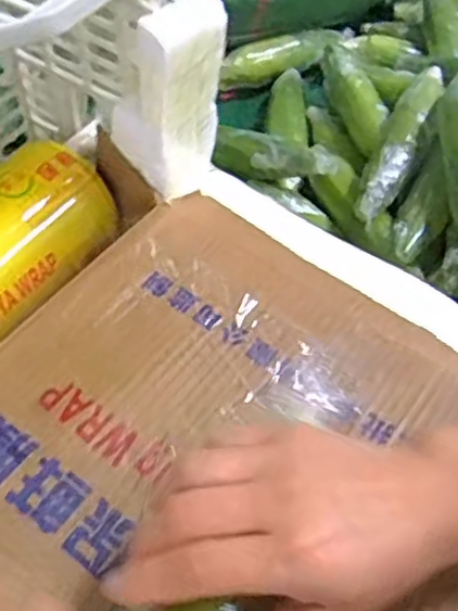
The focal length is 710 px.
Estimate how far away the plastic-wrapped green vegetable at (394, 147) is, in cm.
81.2
